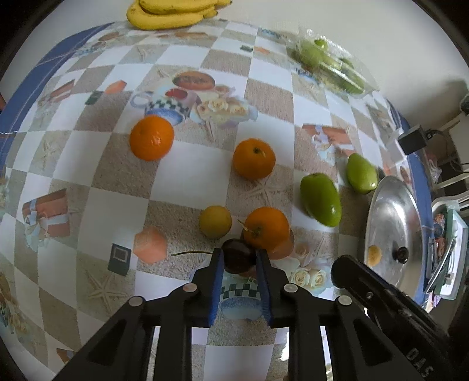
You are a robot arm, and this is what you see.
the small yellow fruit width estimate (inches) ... 1.0
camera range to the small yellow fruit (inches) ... 5.2
